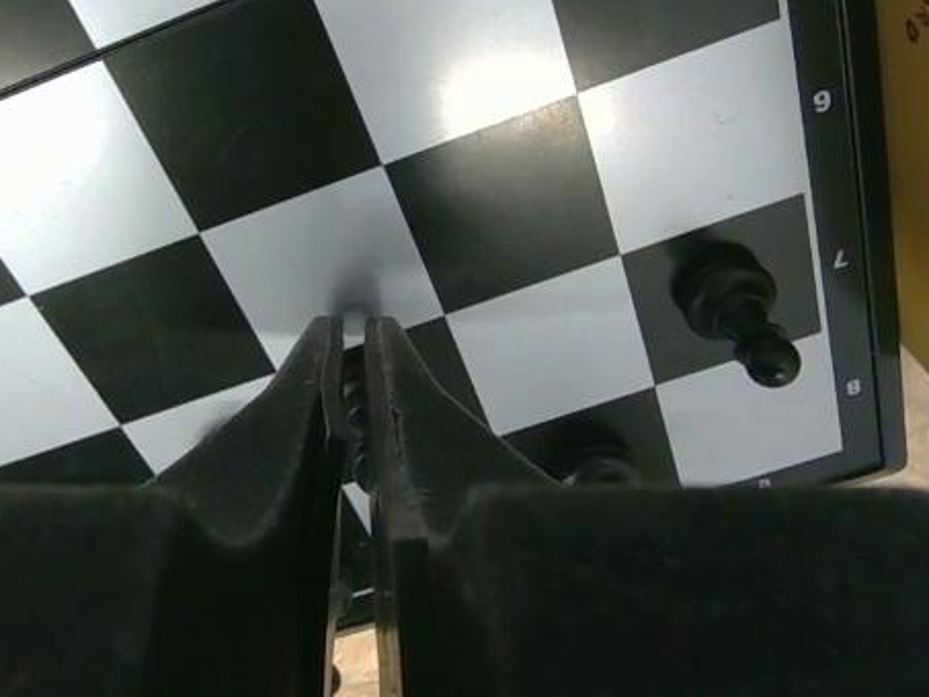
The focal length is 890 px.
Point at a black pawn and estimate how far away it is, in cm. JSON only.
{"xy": [724, 288], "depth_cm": 14.9}
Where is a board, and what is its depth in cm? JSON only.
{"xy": [42, 58], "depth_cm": 12.7}
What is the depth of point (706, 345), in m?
0.162
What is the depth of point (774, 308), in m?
0.153
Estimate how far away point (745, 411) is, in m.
0.171
